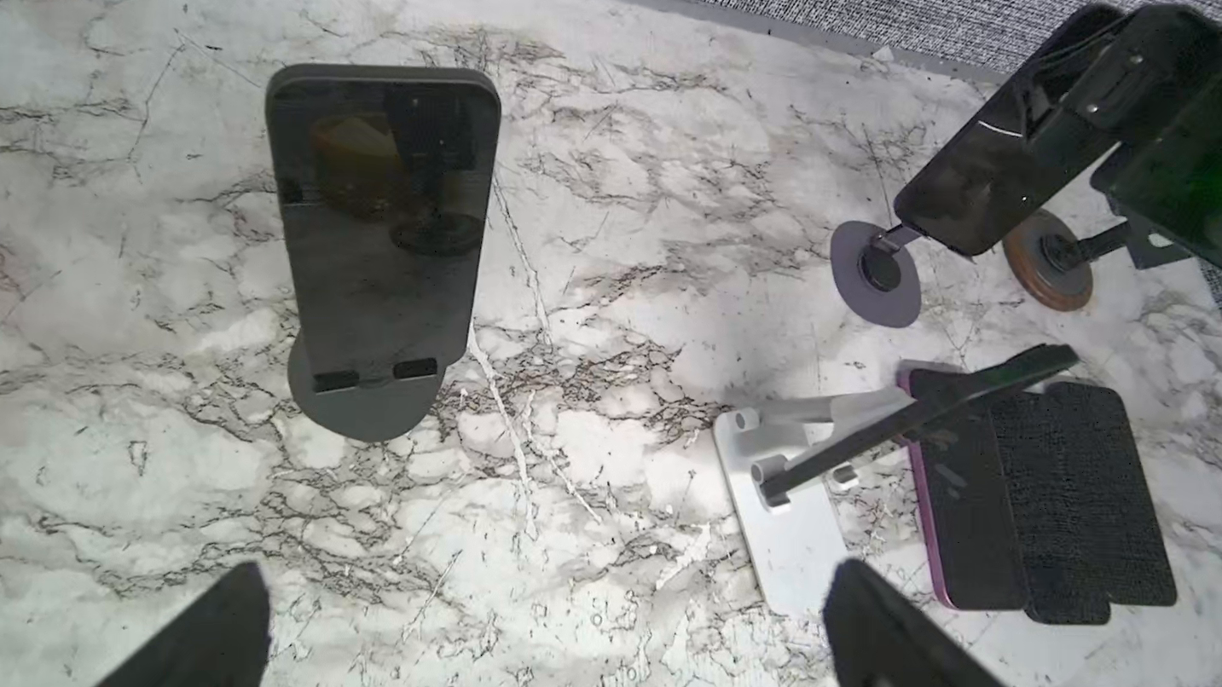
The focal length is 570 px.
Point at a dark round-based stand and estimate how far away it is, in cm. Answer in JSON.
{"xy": [876, 274], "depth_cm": 44.1}
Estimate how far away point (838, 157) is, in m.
0.483
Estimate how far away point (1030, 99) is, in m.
0.335
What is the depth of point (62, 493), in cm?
26.5
